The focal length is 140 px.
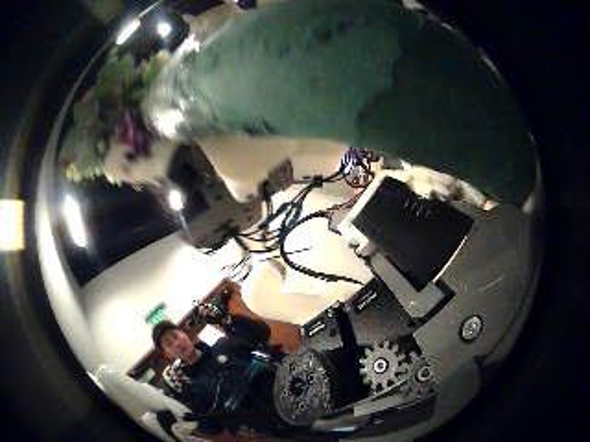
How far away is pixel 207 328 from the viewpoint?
1.035 meters

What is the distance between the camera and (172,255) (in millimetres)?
1631

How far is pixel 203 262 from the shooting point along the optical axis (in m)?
1.653

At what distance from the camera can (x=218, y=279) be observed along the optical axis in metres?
1.506

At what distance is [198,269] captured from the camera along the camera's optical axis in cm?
154.1

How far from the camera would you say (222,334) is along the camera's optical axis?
1.038 m

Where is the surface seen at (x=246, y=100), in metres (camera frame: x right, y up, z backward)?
(-0.013, 0.034, -0.032)

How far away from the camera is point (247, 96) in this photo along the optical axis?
0.102 feet

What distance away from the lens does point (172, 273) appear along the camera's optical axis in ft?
4.564

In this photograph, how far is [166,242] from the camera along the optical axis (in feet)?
5.923
